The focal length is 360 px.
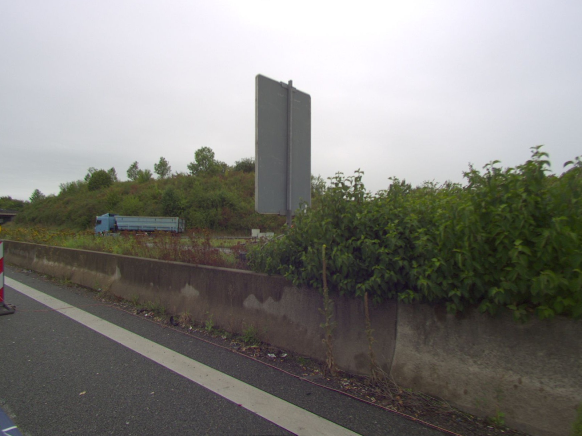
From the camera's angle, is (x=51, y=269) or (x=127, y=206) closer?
(x=51, y=269)

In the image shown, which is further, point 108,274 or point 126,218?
point 126,218

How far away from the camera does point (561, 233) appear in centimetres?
251

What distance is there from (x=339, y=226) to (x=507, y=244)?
1386 millimetres

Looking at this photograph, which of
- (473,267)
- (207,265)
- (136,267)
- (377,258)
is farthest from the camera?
(136,267)

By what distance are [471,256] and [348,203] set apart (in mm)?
1363

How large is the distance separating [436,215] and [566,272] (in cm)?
125

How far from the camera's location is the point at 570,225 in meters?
2.66

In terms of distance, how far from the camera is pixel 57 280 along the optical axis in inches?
347

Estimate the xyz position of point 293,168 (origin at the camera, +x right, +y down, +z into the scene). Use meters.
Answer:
(0.02, -0.76, 5.65)

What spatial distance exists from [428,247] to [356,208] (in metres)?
0.85

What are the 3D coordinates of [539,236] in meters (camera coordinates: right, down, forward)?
(1.73, 0.13, 2.66)

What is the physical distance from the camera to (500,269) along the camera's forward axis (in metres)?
2.83

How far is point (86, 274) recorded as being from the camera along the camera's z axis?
319 inches

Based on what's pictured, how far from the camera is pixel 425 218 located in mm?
3340

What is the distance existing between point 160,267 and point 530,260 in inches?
206

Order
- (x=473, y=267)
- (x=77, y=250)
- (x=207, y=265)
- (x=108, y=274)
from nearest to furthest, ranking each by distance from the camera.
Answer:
(x=473, y=267)
(x=207, y=265)
(x=108, y=274)
(x=77, y=250)

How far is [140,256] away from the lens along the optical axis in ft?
23.4

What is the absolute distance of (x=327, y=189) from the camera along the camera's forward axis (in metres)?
4.12

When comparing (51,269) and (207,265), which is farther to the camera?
(51,269)

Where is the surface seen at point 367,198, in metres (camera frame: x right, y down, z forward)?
(0.82, -0.21, 3.99)

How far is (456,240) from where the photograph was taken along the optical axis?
116 inches

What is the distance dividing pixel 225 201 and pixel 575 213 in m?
66.0
